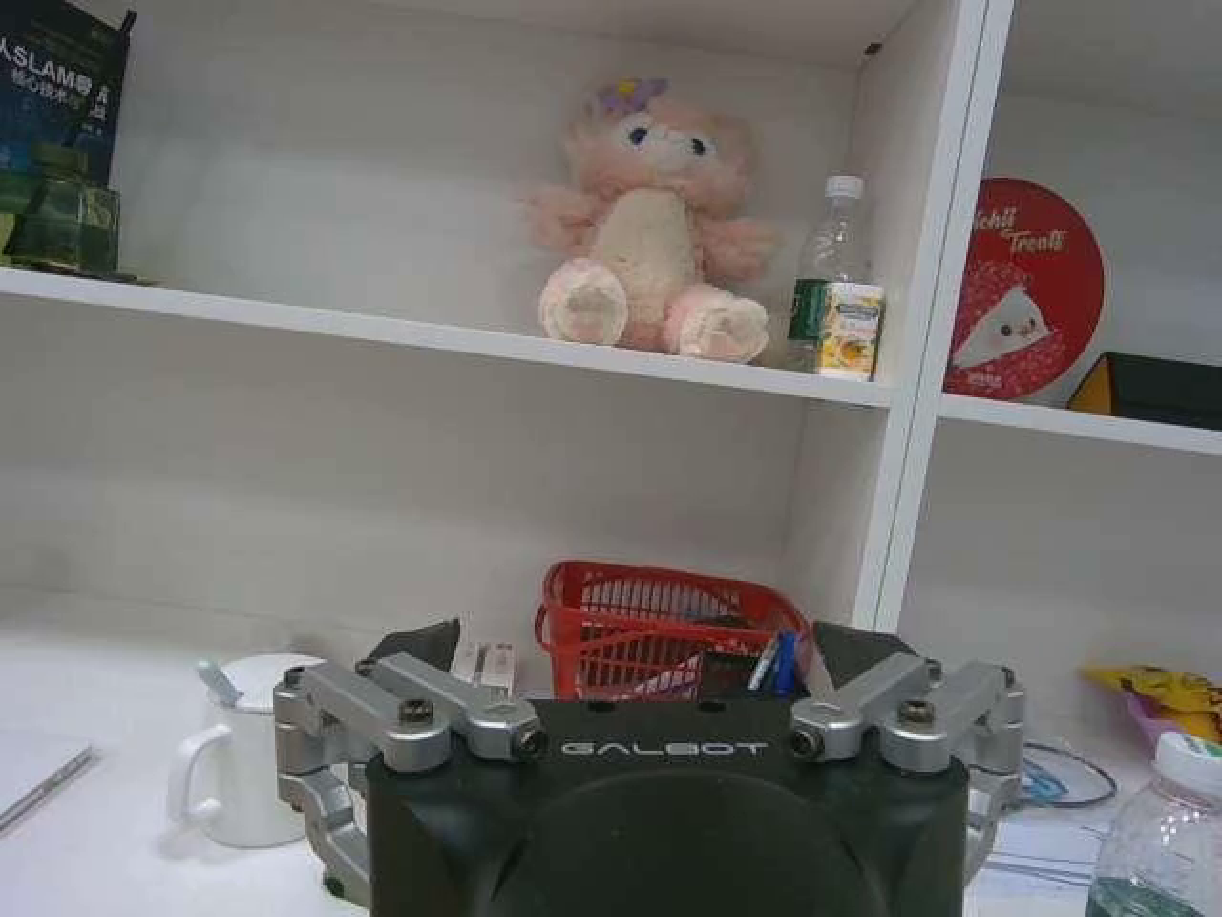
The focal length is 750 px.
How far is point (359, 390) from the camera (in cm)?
81.3
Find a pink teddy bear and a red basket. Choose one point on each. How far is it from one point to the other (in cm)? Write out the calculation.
Pink teddy bear: pixel (642, 230), depth ~ 67.5 cm
Red basket: pixel (634, 631), depth ~ 65.3 cm
Difference in the image plane ~ 35.7 cm
Depth difference = 67.5 - 65.3 = 2.2 cm
Distance = sqrt(difference in the image plane**2 + depth difference**2) = sqrt(35.7**2 + 2.2**2) = 35.8 cm
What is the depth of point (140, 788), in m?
0.514
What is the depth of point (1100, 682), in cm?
85.4
